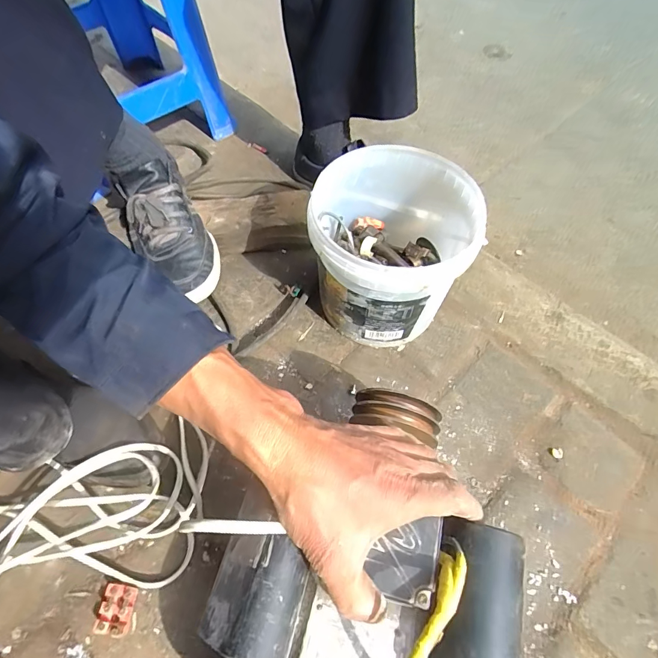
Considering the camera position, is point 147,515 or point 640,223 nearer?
point 147,515

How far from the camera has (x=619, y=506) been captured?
0.489m

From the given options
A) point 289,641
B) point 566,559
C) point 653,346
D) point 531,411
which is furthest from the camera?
point 653,346

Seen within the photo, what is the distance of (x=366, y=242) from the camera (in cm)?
57.2

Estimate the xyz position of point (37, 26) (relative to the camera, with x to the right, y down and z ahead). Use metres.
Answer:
(-0.246, -0.255, 0.341)

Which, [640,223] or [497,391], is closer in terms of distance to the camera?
[497,391]

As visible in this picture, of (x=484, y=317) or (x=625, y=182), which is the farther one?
(x=625, y=182)

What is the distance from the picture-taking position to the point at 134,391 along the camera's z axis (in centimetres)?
27.2

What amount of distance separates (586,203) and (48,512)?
47.17 inches

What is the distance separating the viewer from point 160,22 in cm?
91.1

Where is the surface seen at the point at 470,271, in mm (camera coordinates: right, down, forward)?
(233, -95, 665)

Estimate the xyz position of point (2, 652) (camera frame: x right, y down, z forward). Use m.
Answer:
(-0.337, 0.334, 0.417)

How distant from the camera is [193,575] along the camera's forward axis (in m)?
0.450

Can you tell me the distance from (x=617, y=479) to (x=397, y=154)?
49.6cm

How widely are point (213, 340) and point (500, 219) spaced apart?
91.7 cm

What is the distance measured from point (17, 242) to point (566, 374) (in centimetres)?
63.5

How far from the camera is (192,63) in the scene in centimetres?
72.6

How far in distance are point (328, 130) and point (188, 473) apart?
548 mm

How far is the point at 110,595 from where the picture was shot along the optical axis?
425 millimetres

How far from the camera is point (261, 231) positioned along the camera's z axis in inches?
24.65

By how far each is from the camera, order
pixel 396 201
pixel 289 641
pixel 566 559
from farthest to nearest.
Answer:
pixel 396 201 → pixel 566 559 → pixel 289 641

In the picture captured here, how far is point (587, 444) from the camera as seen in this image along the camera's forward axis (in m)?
0.526

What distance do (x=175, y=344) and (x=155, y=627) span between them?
0.353m
